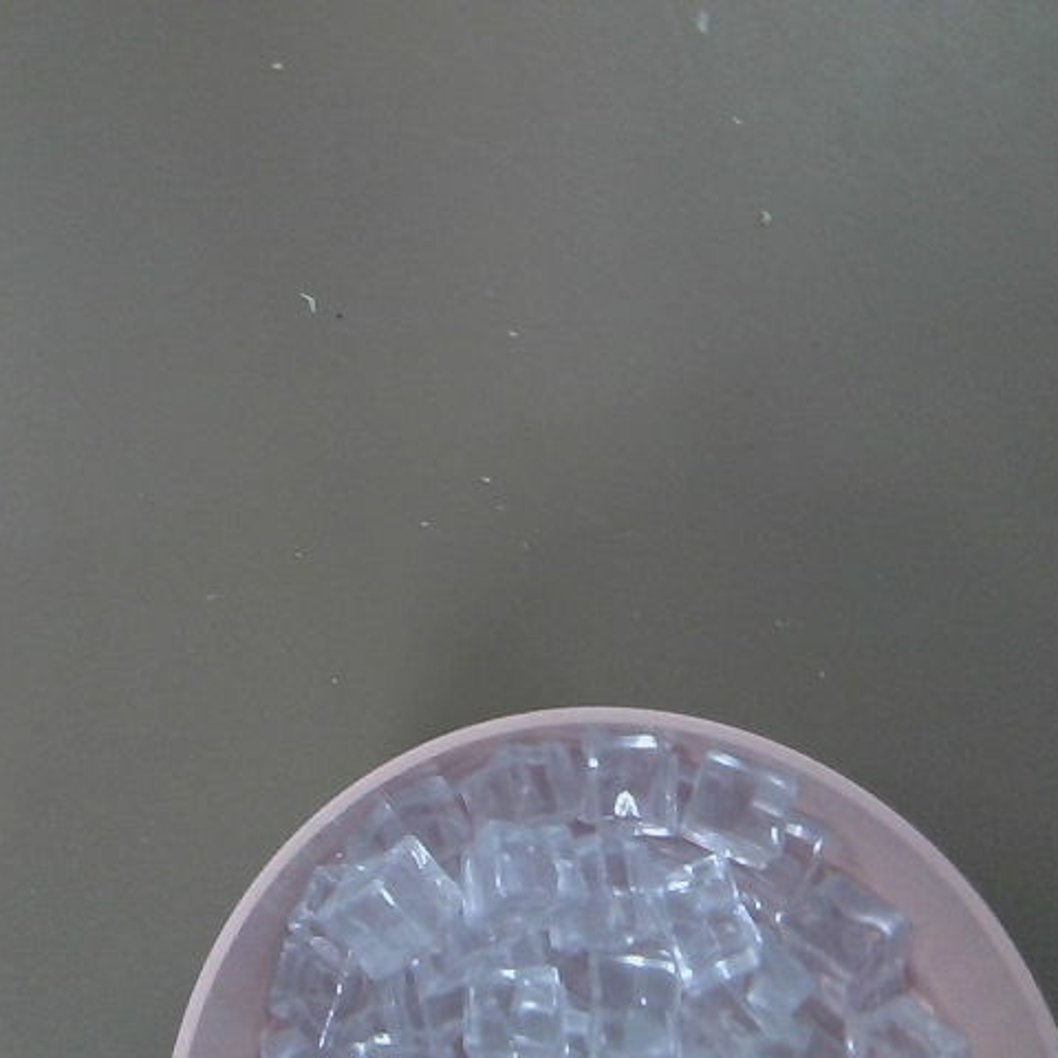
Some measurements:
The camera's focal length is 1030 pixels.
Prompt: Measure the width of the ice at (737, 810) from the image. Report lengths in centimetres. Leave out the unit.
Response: 2.2

